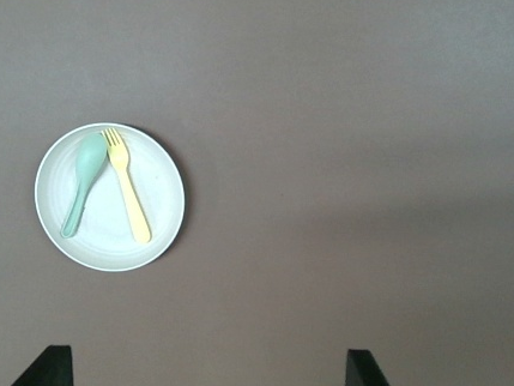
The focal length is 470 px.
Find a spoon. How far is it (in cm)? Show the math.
Position in the image: (90, 158)
Opposite edges: (68, 236), (98, 133)
Size in pixels = √((98 - 68)² + (236 - 133)²) = 107 px
Actual size ≈ 15.0 cm
Distance from the camera = focal length · actual size / size in pixels = 470 · 15.0 / 107 = 65.9 cm
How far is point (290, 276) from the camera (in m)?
0.649
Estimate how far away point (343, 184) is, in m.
0.621
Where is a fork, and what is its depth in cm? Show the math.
Position in the image: (118, 148)
Opposite edges: (110, 129), (145, 242)
Size in pixels = √((145 - 110)² + (242 - 129)²) = 118 px
Actual size ≈ 15.9 cm
Distance from the camera = focal length · actual size / size in pixels = 470 · 15.9 / 118 = 63.3 cm
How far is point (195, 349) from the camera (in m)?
0.675
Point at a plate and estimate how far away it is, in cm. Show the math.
Position in the image: (104, 246)
Opposite edges: (35, 197), (183, 197)
Size in pixels = 183 - 35 = 148 px
Actual size ≈ 19.9 cm
Distance from the camera = focal length · actual size / size in pixels = 470 · 19.9 / 148 = 63.2 cm
